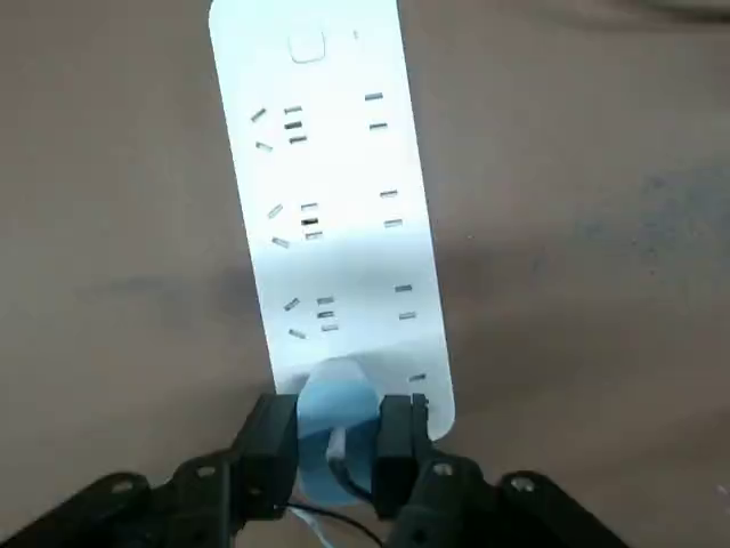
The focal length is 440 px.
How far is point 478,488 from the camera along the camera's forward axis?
0.325ft

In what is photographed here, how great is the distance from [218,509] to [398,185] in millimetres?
144

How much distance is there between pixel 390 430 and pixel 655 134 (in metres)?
0.196

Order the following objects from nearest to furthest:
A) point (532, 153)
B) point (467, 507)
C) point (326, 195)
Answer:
point (467, 507) < point (326, 195) < point (532, 153)

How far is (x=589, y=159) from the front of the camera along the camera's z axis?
214 mm

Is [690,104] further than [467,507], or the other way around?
[690,104]

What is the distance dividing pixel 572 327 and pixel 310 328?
0.432 feet

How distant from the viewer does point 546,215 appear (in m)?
0.217

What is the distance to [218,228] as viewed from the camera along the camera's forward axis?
216mm

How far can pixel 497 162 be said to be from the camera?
0.701 ft

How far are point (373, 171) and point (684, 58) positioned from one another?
0.528 ft

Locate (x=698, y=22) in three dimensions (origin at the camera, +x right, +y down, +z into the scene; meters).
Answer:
(0.156, -0.121, 0.207)

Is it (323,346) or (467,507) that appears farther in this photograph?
(323,346)

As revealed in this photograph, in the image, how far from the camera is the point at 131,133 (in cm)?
21.1

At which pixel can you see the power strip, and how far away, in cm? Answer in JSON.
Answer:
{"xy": [332, 207], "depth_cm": 19.4}

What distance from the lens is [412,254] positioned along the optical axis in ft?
0.641

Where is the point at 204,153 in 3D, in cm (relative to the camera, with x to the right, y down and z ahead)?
(-7.9, -6.0, 21.2)

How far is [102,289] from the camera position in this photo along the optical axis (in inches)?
8.64
